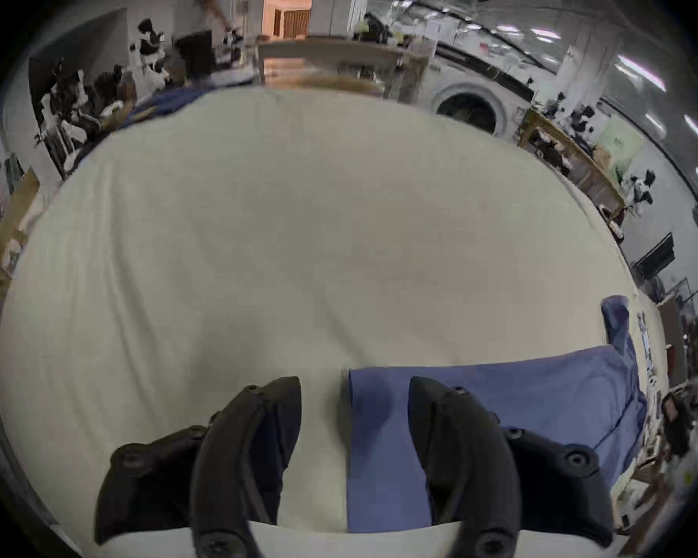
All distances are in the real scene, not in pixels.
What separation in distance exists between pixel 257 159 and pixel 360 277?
0.207 meters

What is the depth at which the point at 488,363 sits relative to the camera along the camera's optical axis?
0.513 ft

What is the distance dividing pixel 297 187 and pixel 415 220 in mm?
132

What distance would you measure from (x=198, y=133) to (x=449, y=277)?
17.48 inches

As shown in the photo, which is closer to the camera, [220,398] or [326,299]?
[220,398]

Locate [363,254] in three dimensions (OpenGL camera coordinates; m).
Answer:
(0.012, 0.021, -0.190)

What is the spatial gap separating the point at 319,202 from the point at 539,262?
1.006ft

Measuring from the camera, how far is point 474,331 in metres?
0.169

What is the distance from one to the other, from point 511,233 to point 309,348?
29.8 centimetres

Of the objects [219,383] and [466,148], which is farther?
[466,148]

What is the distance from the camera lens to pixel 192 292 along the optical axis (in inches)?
5.73

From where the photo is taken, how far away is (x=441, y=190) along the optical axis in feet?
0.874

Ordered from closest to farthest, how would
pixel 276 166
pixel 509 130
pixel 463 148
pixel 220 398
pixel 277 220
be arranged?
pixel 220 398, pixel 277 220, pixel 276 166, pixel 463 148, pixel 509 130

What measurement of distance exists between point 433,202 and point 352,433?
0.832 feet

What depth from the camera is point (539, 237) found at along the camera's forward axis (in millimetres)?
268

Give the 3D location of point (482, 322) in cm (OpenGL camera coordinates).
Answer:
(12.1, -3.9, -17.5)

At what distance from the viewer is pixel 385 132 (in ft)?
1.120

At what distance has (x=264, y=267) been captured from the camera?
0.168m

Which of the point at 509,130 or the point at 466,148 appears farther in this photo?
the point at 509,130

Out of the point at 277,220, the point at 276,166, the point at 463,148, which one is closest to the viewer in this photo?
the point at 277,220

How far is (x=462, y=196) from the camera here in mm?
270

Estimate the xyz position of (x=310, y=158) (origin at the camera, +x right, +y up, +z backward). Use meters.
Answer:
(-0.050, 0.155, -0.255)

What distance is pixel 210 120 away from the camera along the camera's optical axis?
0.302m
